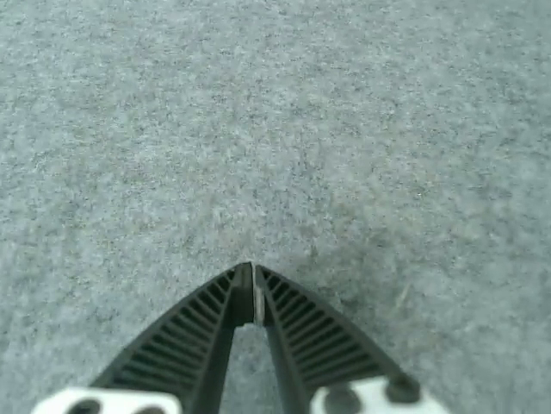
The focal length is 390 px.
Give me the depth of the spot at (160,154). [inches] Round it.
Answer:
9in
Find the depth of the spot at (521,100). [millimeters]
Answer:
280mm
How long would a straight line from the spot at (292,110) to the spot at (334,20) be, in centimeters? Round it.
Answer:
11cm
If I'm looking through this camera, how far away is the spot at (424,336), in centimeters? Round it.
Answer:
18cm
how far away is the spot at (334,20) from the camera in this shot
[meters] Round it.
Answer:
0.32m
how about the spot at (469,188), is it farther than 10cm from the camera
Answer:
yes
